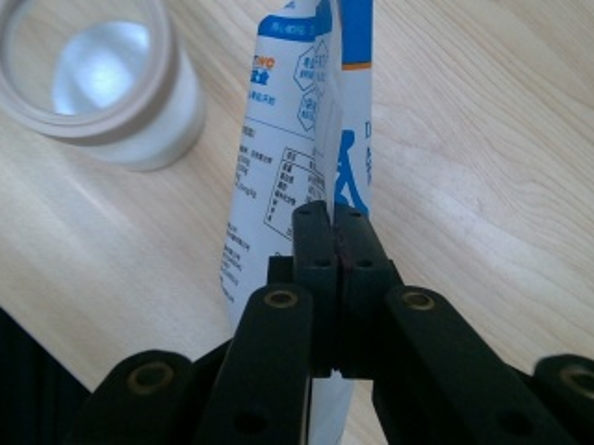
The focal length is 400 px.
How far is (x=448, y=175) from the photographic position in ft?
0.863

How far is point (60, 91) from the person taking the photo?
0.685 ft

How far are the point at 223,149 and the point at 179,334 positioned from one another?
0.393 ft

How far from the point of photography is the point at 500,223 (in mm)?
265

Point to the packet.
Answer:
(318, 119)

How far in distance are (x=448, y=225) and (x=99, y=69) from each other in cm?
22.3

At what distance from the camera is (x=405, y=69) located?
0.262 meters

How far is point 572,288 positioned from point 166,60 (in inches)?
11.03

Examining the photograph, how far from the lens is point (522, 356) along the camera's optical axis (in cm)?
26.5

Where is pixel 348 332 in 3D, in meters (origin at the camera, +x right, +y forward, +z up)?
(0.010, 0.082, -0.022)

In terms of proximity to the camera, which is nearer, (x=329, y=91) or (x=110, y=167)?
(x=329, y=91)

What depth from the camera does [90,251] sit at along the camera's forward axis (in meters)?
0.248

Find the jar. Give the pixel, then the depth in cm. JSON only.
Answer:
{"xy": [86, 75], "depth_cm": 20.6}

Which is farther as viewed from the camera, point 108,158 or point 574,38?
point 574,38

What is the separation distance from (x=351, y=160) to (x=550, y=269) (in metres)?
0.215

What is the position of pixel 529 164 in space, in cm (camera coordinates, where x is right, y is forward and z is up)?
(15.4, 26.7, 3.9)

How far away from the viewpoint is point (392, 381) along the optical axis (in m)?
0.072

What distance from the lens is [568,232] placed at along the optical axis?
26.8 centimetres
